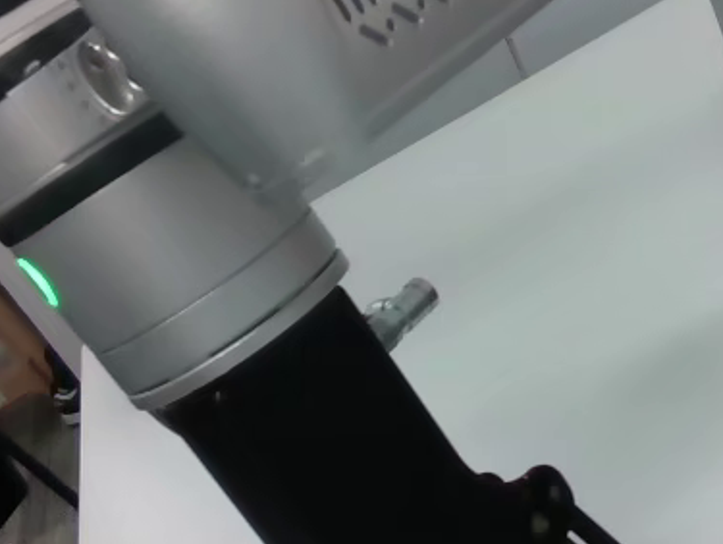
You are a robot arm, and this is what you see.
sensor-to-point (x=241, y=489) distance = 25.1 cm
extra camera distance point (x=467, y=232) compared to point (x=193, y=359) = 39.2 cm
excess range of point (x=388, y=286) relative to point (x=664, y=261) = 10.7 cm
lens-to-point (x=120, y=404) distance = 66.9 cm
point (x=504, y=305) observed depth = 55.6 cm
